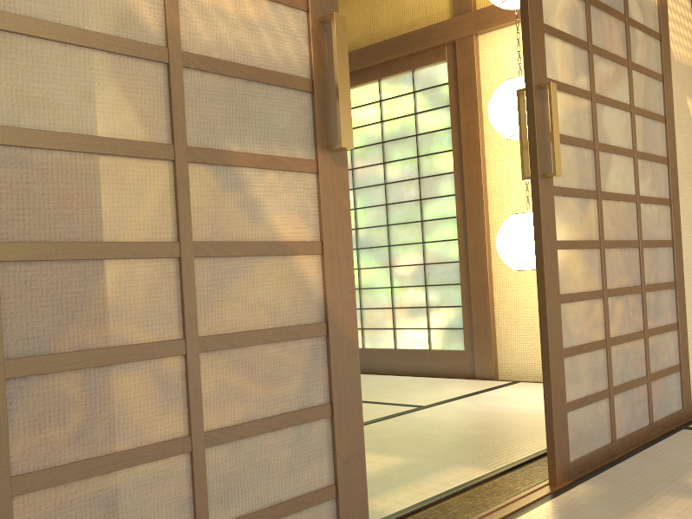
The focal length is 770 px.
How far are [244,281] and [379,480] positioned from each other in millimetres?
1335

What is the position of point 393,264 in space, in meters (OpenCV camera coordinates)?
(0.34, 0.04, 5.56)

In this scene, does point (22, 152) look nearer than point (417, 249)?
Yes

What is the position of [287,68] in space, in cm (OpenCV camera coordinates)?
(-13, -41, 167)

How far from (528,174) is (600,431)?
96 cm

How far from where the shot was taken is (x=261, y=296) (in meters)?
1.57

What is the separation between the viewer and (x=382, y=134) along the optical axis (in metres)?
5.59

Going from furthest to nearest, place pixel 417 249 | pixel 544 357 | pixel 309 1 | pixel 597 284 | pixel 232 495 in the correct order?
pixel 417 249
pixel 597 284
pixel 544 357
pixel 309 1
pixel 232 495

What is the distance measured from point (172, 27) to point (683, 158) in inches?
125

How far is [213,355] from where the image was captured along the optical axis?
4.81 feet

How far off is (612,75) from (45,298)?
248cm

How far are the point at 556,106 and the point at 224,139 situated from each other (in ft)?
4.52

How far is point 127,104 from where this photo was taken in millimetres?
1355

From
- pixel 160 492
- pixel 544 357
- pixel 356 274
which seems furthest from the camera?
pixel 356 274

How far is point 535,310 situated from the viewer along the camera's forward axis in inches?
190

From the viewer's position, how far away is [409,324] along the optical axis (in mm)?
5470

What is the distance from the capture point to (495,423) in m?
3.51

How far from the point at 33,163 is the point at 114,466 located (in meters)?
0.52

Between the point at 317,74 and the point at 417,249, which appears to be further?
the point at 417,249

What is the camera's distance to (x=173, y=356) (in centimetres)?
139

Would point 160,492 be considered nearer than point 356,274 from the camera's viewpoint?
Yes

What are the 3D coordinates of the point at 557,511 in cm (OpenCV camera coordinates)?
(60, 72, 219)

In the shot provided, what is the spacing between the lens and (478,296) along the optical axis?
502 centimetres
